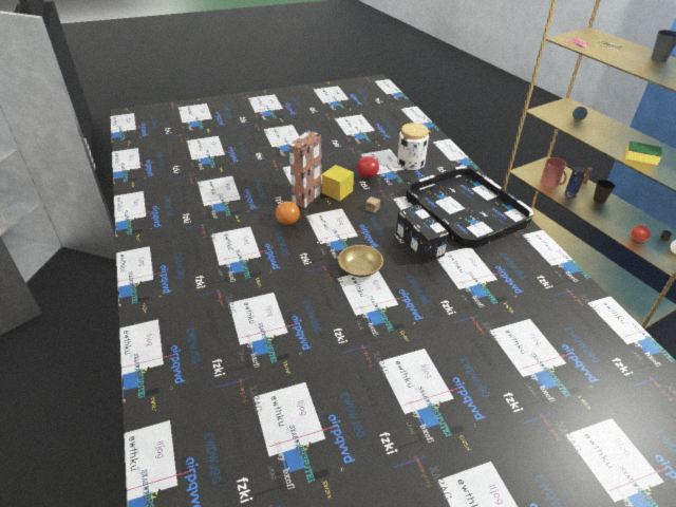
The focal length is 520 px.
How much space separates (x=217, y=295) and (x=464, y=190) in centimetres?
75.5

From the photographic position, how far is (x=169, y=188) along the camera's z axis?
4.835 ft

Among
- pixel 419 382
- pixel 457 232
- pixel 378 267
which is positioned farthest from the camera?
pixel 457 232

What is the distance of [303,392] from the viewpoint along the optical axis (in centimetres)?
97.5

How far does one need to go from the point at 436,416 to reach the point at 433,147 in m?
0.973

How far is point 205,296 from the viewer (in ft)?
3.802

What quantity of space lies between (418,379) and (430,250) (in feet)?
1.128

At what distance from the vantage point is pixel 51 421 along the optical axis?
1766 millimetres

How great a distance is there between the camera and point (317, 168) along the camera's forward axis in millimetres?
1395

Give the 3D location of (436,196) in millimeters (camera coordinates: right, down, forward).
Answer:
(276, -158, 1454)

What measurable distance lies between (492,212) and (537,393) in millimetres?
565

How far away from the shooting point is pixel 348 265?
4.047 ft

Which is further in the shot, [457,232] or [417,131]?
[417,131]

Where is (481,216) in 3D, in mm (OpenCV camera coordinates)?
(383, -100, 1390)

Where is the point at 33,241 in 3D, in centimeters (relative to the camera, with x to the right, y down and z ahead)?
(-144.1, -5.7, 245.9)

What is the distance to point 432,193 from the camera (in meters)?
1.465

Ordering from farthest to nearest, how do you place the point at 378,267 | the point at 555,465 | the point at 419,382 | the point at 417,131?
the point at 417,131, the point at 378,267, the point at 419,382, the point at 555,465

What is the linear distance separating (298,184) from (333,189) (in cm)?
10.9

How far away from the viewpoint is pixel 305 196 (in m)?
1.394

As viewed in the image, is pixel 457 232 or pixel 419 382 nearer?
pixel 419 382

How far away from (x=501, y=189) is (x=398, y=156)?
31.5cm

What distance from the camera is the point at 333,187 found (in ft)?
4.678

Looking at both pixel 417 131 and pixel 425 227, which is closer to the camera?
pixel 425 227
